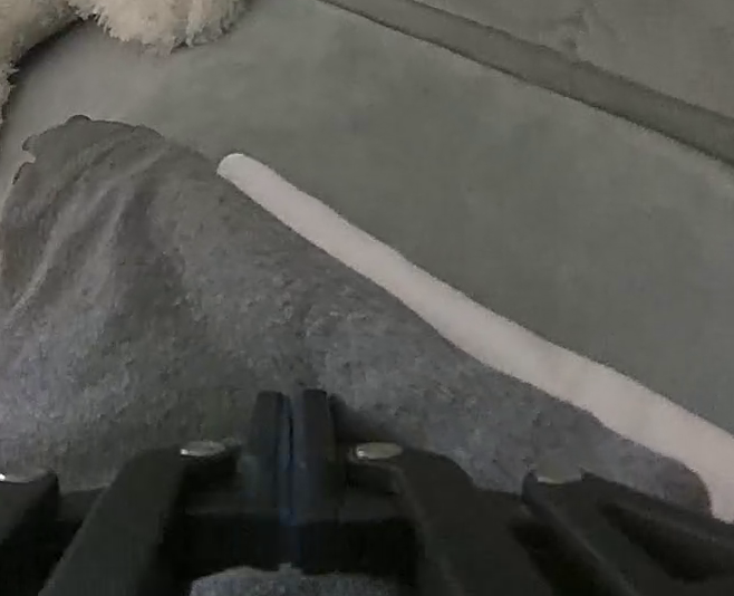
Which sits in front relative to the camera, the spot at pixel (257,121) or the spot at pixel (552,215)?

spot at pixel (552,215)

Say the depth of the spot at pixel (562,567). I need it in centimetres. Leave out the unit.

7.9

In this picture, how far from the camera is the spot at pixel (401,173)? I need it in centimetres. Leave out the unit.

22.6

